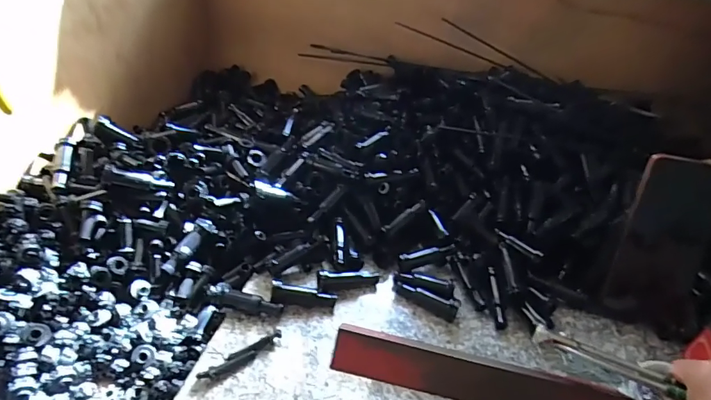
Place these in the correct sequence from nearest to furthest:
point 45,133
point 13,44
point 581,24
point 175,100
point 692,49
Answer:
point 13,44
point 45,133
point 692,49
point 581,24
point 175,100

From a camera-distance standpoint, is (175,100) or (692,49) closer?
(692,49)

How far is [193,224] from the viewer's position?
49.2 cm

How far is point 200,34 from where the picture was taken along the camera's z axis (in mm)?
742

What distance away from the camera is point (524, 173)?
1.873ft

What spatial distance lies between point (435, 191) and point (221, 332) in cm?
29.8

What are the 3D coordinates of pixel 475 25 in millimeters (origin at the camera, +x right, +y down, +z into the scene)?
(183, -266, 687)

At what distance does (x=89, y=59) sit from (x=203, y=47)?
0.260 meters

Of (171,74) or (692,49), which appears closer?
(692,49)

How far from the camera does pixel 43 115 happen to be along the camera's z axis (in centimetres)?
47.5

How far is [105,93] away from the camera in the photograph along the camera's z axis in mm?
562

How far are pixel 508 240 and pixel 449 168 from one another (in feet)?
0.400

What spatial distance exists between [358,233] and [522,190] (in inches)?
8.36

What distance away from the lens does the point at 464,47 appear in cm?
63.7

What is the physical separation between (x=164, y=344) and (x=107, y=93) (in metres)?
0.337

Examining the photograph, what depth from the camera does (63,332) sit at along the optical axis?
39.6cm

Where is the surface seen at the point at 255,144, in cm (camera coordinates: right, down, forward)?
(-12.5, -6.9, 56.4)

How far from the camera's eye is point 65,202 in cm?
45.5

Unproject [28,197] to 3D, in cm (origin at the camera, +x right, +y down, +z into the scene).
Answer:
(-32.5, -0.2, 44.8)

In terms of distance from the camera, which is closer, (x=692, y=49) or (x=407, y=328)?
(x=407, y=328)

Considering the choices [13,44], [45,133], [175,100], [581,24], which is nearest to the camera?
[13,44]

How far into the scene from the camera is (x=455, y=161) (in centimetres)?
58.5

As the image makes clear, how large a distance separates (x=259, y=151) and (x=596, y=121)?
41.1 centimetres
